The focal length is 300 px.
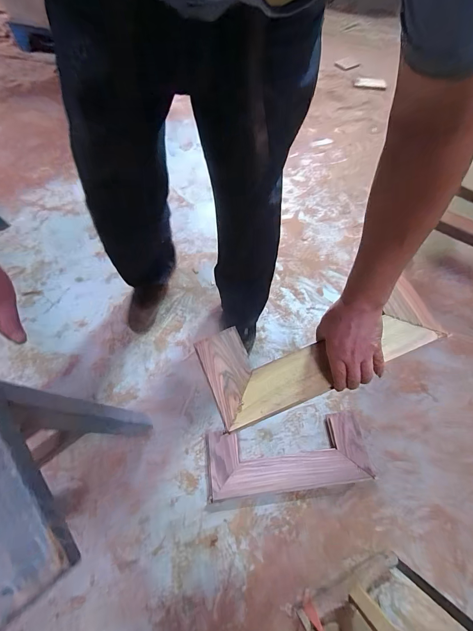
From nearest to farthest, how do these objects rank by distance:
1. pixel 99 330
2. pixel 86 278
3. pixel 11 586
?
pixel 11 586 < pixel 99 330 < pixel 86 278

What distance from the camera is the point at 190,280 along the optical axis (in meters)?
1.037

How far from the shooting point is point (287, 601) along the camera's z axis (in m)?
0.632

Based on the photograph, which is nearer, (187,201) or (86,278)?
(86,278)

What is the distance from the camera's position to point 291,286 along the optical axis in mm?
1038

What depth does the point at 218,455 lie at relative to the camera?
746 millimetres

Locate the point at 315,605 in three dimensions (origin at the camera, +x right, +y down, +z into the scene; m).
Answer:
(0.162, 0.590, 0.607)

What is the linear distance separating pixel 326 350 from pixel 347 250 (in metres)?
0.759

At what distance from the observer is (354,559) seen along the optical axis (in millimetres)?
661

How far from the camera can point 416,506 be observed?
70.7cm

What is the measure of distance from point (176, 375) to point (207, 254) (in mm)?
462

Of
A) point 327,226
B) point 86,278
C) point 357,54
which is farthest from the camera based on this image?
point 357,54

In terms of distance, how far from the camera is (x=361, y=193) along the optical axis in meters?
1.281

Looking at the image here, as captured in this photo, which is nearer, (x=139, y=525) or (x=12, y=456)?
(x=12, y=456)

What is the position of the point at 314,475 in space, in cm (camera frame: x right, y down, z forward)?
(19.6, 39.8, 74.7)

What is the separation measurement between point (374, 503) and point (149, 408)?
61.3cm

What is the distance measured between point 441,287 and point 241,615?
44.98 inches

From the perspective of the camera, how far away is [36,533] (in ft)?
0.883

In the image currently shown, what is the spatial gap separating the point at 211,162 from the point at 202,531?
2.631ft

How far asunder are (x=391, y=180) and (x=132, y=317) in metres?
0.785

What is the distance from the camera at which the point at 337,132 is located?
152.0cm

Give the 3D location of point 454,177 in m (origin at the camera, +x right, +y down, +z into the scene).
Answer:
(0.208, -0.132, 0.286)
